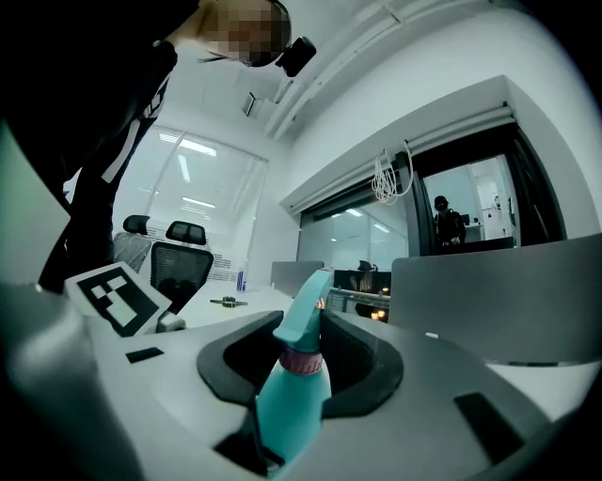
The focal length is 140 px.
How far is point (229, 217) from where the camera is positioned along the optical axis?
59.39 inches

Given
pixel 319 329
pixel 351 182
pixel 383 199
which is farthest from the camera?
pixel 351 182

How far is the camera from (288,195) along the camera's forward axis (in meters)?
1.563

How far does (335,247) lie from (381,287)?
0.615 meters

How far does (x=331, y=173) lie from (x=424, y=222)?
2.577 ft

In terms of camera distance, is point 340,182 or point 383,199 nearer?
point 383,199

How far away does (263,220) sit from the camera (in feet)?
5.456

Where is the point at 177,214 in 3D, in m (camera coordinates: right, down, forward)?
(-1.326, -0.298, 1.218)

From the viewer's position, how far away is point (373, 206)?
47.53 inches

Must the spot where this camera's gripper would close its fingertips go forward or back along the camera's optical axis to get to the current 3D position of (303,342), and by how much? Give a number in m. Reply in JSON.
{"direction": "back", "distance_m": 0.019}

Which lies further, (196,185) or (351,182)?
(196,185)

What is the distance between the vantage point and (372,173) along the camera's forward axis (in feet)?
2.895

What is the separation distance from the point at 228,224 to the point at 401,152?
5.625 ft

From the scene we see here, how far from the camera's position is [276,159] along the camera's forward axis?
1.804 metres

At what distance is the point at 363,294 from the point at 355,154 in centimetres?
119.5

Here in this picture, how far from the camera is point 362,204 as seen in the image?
1328 millimetres

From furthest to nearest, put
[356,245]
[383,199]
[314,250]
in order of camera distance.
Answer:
[314,250]
[356,245]
[383,199]

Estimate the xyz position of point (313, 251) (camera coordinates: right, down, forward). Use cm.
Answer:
(14.3, 10.7, 172.4)

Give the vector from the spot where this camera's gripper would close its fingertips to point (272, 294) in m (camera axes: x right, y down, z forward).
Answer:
(-0.206, 0.322, 0.874)

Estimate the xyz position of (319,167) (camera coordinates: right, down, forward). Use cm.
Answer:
(14.7, -63.6, 112.0)

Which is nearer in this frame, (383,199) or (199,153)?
(383,199)

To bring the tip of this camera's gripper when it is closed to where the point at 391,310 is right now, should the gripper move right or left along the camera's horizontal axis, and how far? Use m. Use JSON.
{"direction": "right", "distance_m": 0.270}

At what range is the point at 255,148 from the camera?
5.494 ft

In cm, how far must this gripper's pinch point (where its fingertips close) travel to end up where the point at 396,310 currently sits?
39.1

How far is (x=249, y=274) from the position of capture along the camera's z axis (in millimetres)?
1518

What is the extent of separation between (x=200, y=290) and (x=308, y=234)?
134.2 cm

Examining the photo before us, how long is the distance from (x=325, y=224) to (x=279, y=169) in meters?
1.001
